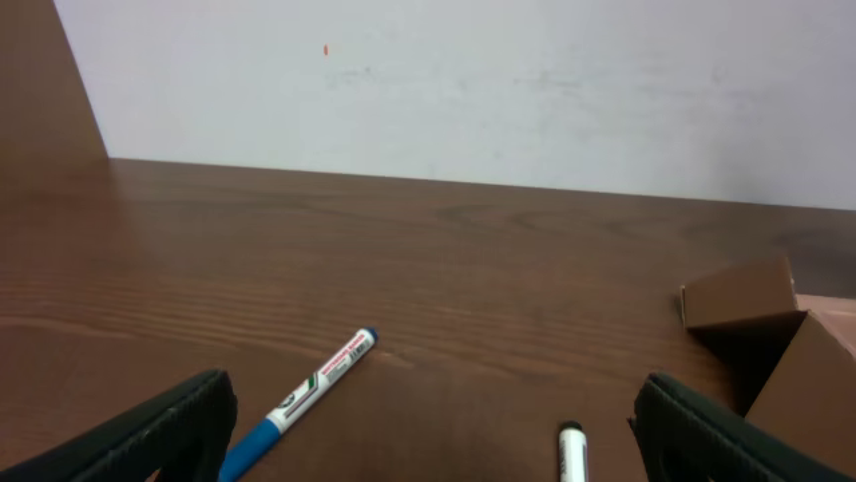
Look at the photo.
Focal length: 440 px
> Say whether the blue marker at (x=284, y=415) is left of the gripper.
yep
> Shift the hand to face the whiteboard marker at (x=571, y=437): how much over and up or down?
8.4cm right, then 14.6cm down
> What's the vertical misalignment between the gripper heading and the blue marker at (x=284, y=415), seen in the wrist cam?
14.3cm down
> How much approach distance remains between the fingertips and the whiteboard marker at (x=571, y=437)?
around 11.0cm
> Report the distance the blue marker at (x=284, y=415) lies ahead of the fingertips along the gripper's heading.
around 12.3cm
